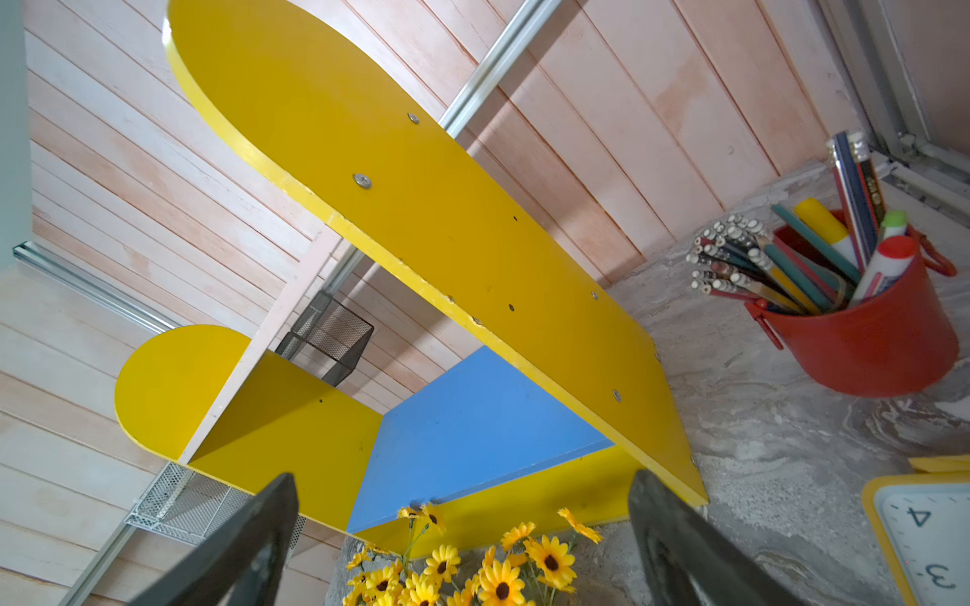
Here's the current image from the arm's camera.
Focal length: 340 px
Measured against the claw, the blue board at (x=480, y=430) lies right.
Seen from the camera, the blue board lies at a depth of 0.43 m.
